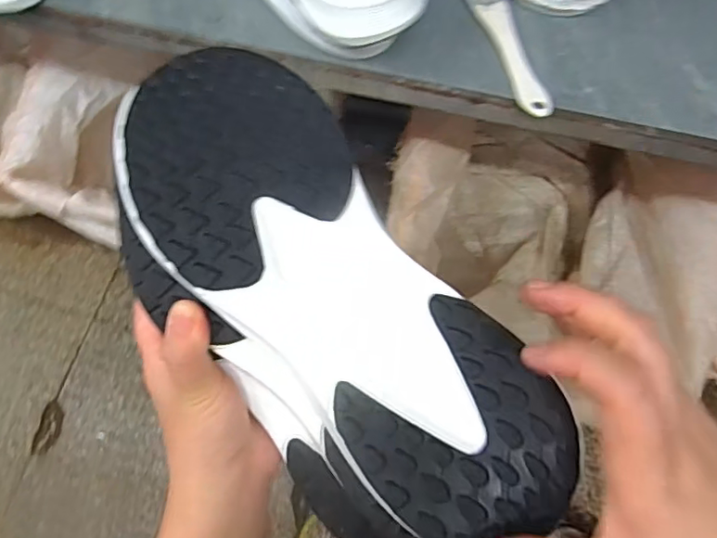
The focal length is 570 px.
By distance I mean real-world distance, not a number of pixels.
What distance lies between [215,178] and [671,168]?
2.579 ft

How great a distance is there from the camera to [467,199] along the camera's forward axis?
1.12 metres

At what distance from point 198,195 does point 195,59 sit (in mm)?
92

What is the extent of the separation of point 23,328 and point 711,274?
1.41 m

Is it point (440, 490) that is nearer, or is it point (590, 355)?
point (590, 355)

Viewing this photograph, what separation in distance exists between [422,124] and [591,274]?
0.36 m

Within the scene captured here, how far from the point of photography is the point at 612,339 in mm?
234

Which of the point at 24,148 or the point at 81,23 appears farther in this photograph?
the point at 24,148

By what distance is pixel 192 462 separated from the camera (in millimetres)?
297

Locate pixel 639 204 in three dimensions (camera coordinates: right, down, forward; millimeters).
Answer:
(452, -110, 931)

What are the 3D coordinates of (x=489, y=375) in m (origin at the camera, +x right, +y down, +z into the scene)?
(0.055, 0.044, 0.252)

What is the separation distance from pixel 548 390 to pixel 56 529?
1351mm

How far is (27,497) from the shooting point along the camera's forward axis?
1.28 metres

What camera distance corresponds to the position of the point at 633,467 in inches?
8.62

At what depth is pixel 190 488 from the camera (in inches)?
11.72

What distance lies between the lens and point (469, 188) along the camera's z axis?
3.659 ft

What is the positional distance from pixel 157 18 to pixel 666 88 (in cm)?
44.0

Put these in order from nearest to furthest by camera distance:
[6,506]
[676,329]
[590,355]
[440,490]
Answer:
1. [590,355]
2. [440,490]
3. [676,329]
4. [6,506]

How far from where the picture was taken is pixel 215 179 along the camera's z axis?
0.878 ft

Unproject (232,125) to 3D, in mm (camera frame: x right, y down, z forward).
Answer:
(-64, -73, 277)

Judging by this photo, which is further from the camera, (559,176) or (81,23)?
(559,176)

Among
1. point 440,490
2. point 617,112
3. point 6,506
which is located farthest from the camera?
point 6,506

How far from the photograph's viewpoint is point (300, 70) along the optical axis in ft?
1.56
